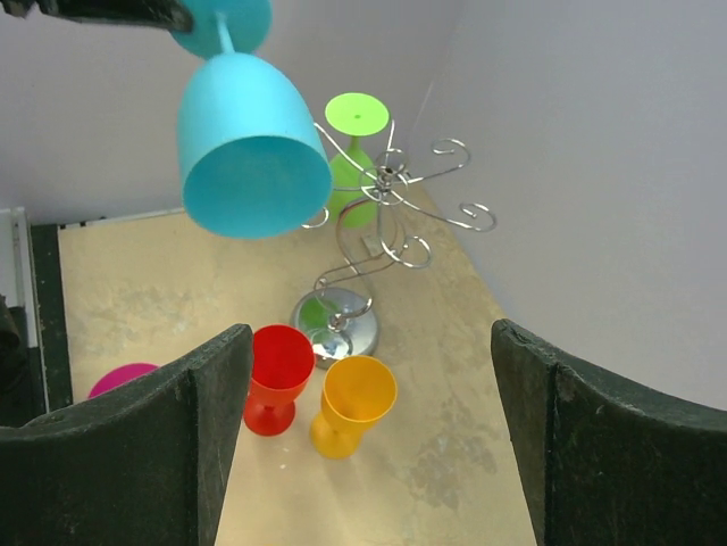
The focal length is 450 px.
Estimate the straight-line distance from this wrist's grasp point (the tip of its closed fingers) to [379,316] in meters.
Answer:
0.63

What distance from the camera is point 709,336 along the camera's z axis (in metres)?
0.56

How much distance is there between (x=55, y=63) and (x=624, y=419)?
2.452 ft

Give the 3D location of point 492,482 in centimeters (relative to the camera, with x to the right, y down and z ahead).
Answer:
(17.8, 29.9, 65.1)

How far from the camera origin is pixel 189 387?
9.9cm

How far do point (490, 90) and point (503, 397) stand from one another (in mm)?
755

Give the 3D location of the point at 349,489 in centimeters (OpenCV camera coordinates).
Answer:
(-3.0, 28.5, 60.0)

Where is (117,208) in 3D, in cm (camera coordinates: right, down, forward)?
(-46.2, -12.8, 80.5)

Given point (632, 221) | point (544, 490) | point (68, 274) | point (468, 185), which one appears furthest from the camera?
point (468, 185)

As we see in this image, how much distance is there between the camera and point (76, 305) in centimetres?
66.3

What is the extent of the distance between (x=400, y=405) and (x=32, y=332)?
541 millimetres

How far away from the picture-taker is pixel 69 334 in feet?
2.08

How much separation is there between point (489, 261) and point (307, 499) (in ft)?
1.76

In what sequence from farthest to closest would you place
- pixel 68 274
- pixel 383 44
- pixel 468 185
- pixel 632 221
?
pixel 468 185 > pixel 383 44 > pixel 68 274 > pixel 632 221

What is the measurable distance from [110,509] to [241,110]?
189 millimetres

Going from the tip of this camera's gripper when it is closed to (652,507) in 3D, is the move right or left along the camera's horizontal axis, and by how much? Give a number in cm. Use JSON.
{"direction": "right", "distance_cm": 4.3}

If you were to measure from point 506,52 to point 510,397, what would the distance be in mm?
746

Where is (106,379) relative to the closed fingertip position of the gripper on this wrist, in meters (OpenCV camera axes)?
(-0.271, 0.087, 0.303)

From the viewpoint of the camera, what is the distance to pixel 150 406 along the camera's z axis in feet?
0.27

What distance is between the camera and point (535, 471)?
11.0 cm

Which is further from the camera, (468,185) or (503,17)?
(468,185)

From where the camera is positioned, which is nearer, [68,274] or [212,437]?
[212,437]

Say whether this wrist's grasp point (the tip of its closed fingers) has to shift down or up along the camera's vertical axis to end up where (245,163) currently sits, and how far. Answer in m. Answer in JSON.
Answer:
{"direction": "up", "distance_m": 0.083}

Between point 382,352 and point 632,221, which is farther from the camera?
point 382,352

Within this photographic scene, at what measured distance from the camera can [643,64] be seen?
1.825 ft

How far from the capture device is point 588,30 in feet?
1.98

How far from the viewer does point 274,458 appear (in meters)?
0.60
